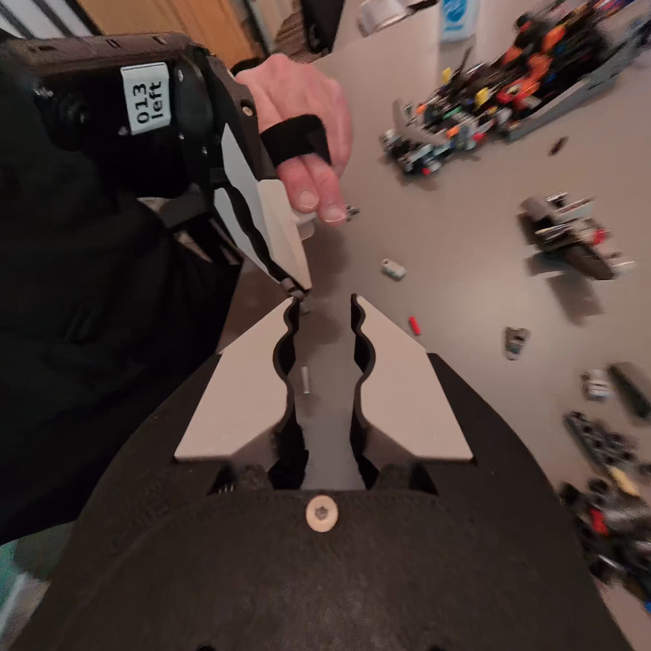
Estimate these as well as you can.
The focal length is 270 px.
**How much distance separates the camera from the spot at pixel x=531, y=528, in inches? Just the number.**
2.0

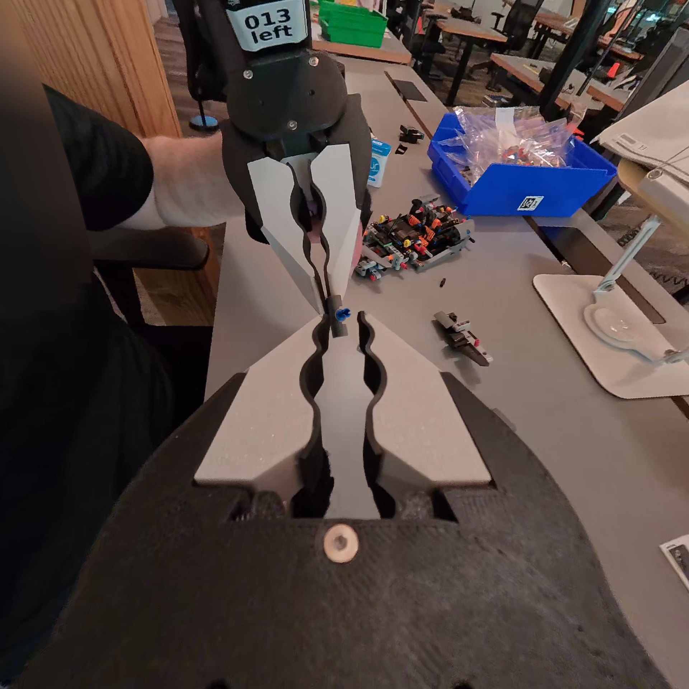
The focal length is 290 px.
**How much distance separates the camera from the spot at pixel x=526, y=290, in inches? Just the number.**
18.4

